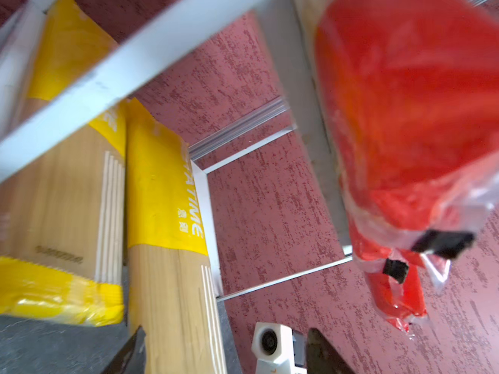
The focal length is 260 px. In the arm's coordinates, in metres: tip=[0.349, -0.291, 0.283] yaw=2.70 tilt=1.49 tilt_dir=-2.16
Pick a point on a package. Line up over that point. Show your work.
Package: at (172, 296)
Spot straight below the gripper: (226, 341)
Error right in the image ≈ 0.047 m (measured parallel to the ground, though from here the point appears left of the landing spot)
Error up in the image ≈ 0.070 m
Image right, in the arm's axes = (cos(yaw), sin(yaw)) = (cos(2.70), sin(2.70)) = (-0.904, 0.427)
Image up, in the arm's axes = (-sin(yaw), cos(yaw)) = (-0.427, -0.904)
Move = error right * image right + error up * image up = 0.047 * (-0.904, 0.427) + 0.070 * (-0.427, -0.904) = (-0.072, -0.043) m
New position = tip + move = (0.349, -0.291) + (-0.072, -0.043) = (0.277, -0.334) m
Length of the move = sqrt((-0.072)^2 + (-0.043)^2) = 0.084 m
Lined up before the move (within 0.02 m)? 0.084 >= 0.02, so no
